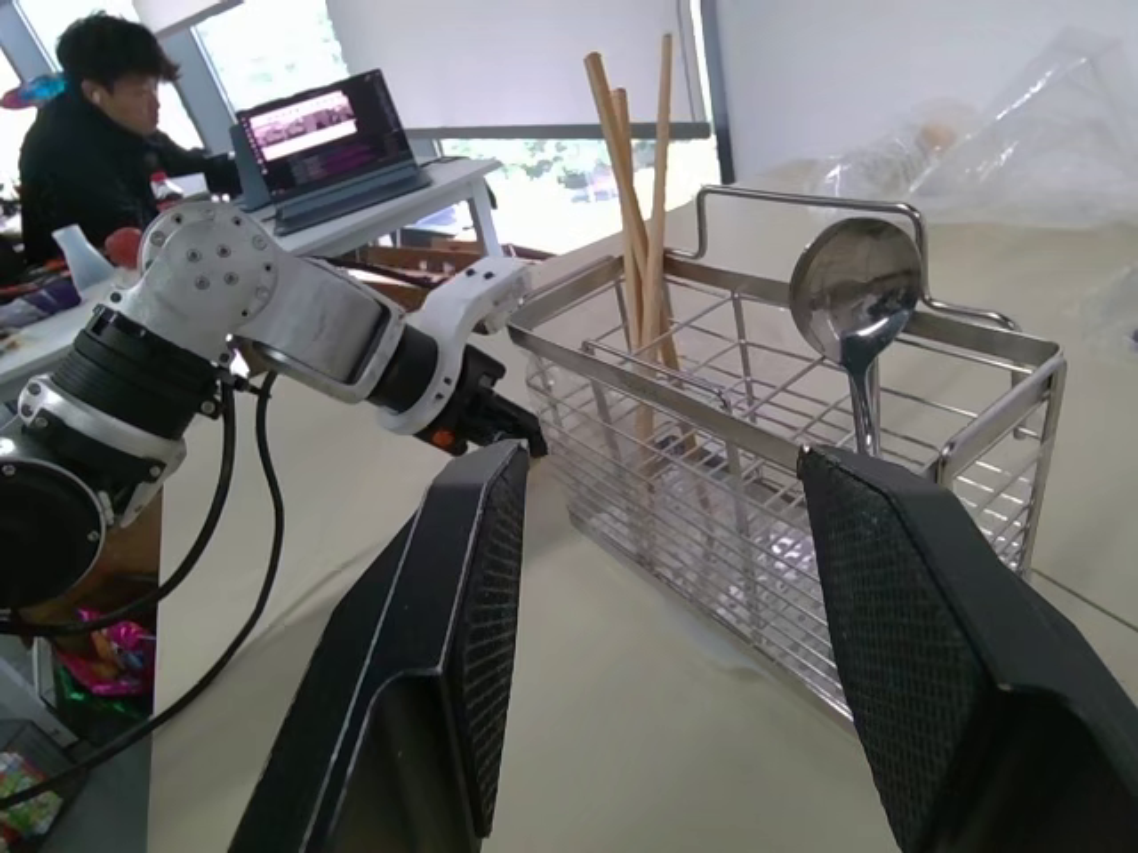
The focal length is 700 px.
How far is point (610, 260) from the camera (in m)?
0.339
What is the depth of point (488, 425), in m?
0.396
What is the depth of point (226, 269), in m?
0.291
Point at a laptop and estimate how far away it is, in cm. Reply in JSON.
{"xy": [329, 150], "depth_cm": 145.8}
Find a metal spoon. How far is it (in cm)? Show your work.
Pixel: (856, 283)
Edges: (794, 316), (892, 342)
Size in pixels = √((892 - 794)² + (342 - 316)²) = 101 px
True size ≈ 3.6 cm
Depth = focal length × true size / size in pixels = 700 × 3.6 / 101 = 25.0 cm
